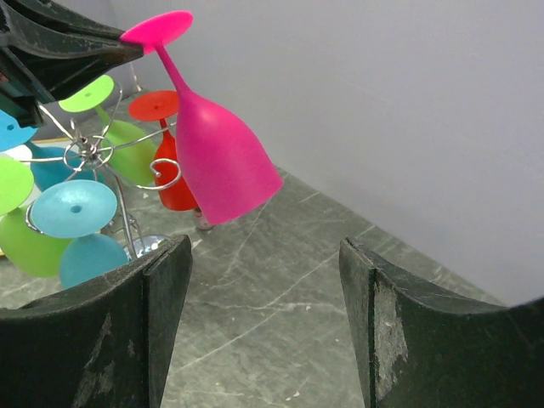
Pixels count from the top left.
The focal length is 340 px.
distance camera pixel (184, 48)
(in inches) 30.8 inches
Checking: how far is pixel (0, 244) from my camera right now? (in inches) 16.5 inches
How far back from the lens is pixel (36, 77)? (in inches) 8.5 inches
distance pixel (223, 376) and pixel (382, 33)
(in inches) 23.5 inches
